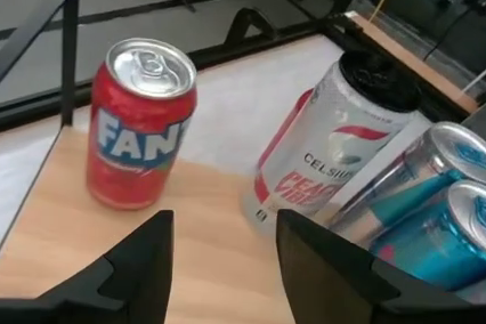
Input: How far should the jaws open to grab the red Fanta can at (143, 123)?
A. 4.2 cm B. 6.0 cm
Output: B.
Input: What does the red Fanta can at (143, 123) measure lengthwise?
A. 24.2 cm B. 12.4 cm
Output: B.
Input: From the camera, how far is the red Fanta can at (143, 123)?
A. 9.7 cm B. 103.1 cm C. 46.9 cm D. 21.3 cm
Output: D.
